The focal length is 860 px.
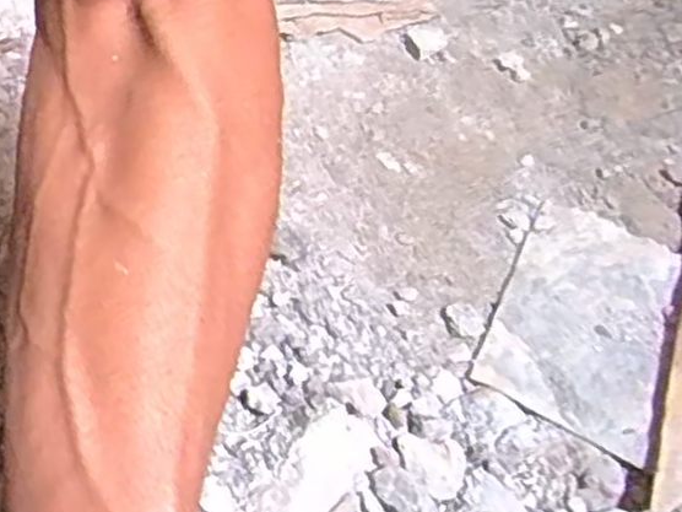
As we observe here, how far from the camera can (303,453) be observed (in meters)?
0.402

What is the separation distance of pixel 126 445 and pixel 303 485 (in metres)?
0.194

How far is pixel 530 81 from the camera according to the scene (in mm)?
641

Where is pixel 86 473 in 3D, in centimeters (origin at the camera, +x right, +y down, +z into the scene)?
(-6.4, 5.4, 20.9)

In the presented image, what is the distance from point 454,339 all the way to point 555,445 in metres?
0.072

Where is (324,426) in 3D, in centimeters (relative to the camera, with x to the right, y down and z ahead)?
(-0.9, 8.2, 41.8)

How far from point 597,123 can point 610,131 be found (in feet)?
0.034

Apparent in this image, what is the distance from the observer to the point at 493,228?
54.7cm

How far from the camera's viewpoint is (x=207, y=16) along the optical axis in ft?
0.797

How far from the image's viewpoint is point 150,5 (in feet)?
0.787

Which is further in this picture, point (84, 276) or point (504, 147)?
point (504, 147)

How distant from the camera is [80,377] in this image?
8.56 inches

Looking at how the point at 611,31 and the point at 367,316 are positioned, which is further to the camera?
the point at 611,31

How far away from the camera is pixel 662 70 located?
2.306 ft

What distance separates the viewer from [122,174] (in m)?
0.232

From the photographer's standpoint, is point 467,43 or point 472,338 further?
point 467,43

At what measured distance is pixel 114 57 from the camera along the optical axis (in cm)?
24.2

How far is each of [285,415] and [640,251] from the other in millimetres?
252

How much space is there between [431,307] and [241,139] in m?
0.267

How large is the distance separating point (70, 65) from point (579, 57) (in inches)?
20.17

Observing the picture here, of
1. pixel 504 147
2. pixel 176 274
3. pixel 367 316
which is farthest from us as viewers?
pixel 504 147

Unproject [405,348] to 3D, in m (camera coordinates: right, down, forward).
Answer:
(0.033, 0.049, 0.471)

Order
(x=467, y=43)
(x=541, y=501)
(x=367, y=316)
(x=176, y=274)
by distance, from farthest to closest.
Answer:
(x=467, y=43)
(x=367, y=316)
(x=541, y=501)
(x=176, y=274)
